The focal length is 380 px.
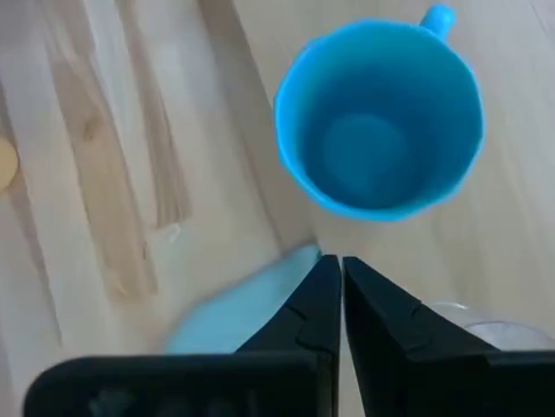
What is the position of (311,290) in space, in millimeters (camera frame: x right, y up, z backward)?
(8, -18, -82)

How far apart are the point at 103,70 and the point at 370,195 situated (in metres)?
0.258

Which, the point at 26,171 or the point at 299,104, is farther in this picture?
the point at 26,171

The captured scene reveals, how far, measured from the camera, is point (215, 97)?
12.63 inches

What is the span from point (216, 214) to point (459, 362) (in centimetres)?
27.7

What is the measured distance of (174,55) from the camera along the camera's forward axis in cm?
33.1

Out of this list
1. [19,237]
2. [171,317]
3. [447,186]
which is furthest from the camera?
[19,237]

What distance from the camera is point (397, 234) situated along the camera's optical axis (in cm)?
24.2

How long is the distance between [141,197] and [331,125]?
0.172m

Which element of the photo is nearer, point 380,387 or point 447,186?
point 380,387

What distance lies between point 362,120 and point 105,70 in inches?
9.26

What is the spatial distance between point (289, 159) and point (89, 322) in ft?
0.804

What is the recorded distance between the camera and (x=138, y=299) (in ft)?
1.020

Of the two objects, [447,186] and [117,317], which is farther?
[117,317]

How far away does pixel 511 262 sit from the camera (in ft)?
0.751

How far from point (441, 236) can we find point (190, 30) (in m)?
0.265

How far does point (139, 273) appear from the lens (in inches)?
12.33

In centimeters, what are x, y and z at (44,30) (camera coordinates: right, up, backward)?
(-20.4, 15.7, -35.2)

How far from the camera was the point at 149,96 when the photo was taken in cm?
33.0

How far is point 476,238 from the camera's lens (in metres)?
0.234

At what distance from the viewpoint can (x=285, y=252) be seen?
0.297 metres

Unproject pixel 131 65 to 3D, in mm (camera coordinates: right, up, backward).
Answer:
(-124, 122, -336)

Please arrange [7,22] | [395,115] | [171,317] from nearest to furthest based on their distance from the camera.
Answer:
[395,115], [171,317], [7,22]
